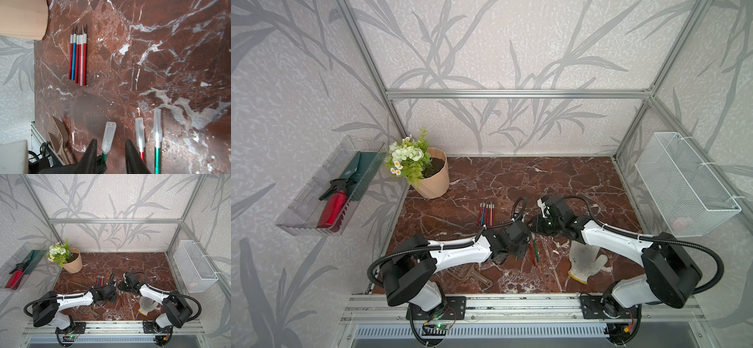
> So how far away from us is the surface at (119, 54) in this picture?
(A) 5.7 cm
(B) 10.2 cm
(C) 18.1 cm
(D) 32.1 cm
(C) 18.1 cm
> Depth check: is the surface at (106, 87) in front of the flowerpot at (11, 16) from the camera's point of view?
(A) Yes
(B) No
(A) Yes
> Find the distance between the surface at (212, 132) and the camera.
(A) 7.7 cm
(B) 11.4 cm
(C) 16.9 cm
(B) 11.4 cm
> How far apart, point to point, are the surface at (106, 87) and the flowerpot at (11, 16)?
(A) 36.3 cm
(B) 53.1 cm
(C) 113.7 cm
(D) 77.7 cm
(A) 36.3 cm
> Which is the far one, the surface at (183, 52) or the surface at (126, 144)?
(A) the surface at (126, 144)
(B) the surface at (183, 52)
(B) the surface at (183, 52)
